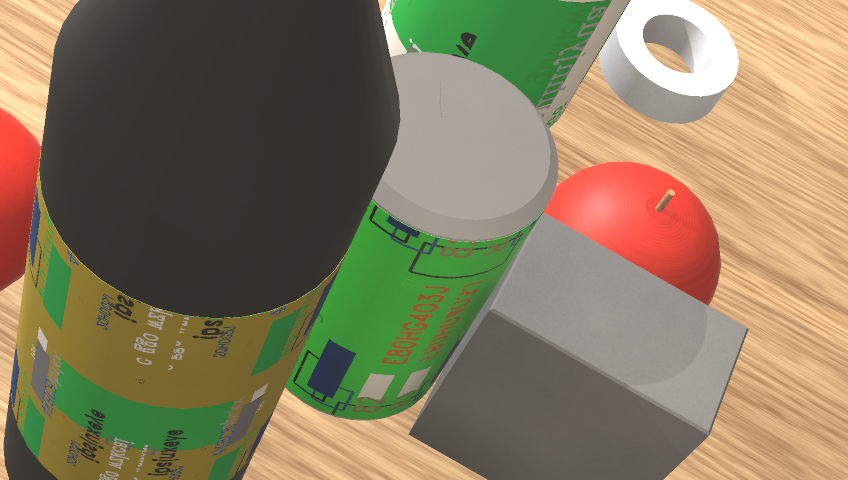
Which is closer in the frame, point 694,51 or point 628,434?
point 628,434

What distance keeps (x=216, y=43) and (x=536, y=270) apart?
0.611 feet

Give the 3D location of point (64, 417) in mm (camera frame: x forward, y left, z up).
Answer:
(378, 94, -46)

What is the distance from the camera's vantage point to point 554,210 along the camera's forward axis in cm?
50.4

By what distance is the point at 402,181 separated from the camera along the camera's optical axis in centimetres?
39.5

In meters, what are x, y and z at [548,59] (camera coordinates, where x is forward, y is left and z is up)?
(0.527, -0.045, 0.066)

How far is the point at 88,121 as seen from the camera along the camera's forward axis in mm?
291

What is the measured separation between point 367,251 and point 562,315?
64 millimetres

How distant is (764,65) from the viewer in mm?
647

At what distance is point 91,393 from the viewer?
0.361m

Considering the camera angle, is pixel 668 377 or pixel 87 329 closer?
pixel 87 329

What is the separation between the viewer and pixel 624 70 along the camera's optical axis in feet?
1.971

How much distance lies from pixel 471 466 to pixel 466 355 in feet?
0.200

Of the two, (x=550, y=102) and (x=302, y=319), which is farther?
(x=550, y=102)

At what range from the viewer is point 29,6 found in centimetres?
54.6

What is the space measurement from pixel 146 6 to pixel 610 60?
1.170ft

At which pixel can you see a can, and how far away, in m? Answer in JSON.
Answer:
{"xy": [429, 238], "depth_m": 0.396}

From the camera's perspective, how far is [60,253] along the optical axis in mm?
327
